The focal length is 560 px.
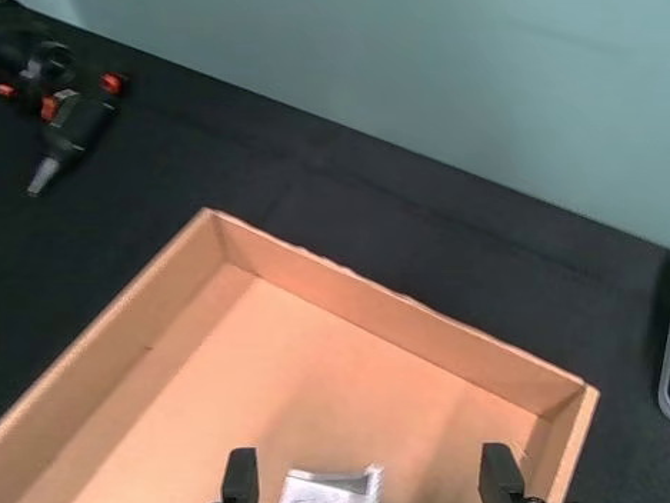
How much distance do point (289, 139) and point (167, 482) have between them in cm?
22.9

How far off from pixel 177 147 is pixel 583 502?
0.310 m

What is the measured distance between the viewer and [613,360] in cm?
28.2

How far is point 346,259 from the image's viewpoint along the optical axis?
0.321 metres

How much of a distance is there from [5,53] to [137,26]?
560mm

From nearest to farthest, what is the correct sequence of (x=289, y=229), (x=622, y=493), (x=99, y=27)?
(x=622, y=493)
(x=289, y=229)
(x=99, y=27)

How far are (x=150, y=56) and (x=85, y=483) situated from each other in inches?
12.79

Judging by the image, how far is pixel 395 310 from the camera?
0.265 metres

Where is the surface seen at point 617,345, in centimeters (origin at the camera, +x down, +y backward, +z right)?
(4.8, -28.7, 14.5)

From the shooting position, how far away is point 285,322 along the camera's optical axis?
0.960 feet

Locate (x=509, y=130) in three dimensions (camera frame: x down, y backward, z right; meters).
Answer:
(-0.139, -0.656, 0.201)

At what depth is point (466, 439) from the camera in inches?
10.04

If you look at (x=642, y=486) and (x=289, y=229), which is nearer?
(x=642, y=486)

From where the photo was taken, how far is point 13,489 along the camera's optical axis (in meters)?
0.231

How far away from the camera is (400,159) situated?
1.208 ft

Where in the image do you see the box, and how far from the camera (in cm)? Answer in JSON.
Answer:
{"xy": [412, 325], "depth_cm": 26.6}

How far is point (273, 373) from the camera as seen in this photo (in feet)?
0.900

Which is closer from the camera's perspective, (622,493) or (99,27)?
(622,493)
